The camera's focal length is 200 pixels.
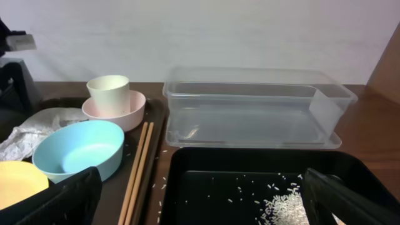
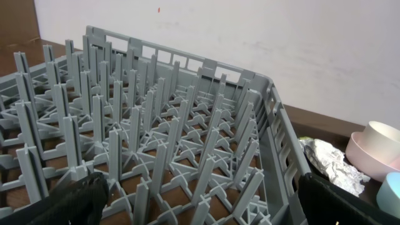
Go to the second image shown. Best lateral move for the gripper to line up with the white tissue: right.
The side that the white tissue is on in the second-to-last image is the left.
